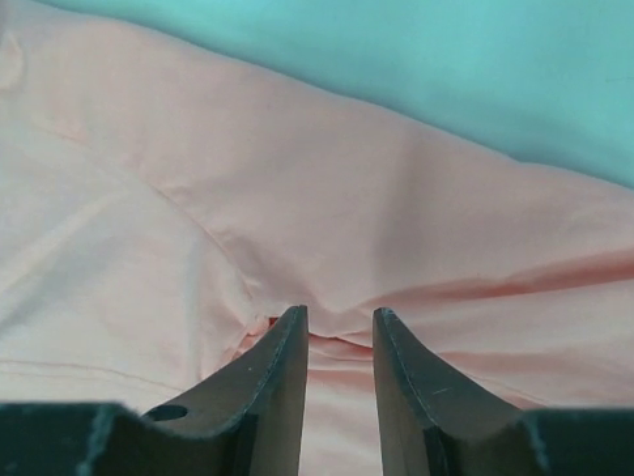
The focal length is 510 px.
The actual distance between point (473,25) and point (235,302) is close to seven inches.
Between point (81,238) and point (628,360), the one more in the foreground is point (628,360).
Taking depth into account, point (139,236) and point (628,360) are ten inches apart.
Of point (139,236) and point (588,432), the one farther from the camera is point (139,236).
In this photo, of point (473,25) and point (106,391), the more distant one is point (106,391).
Relative to the camera, point (235,302) sits at a depth of ten inches.
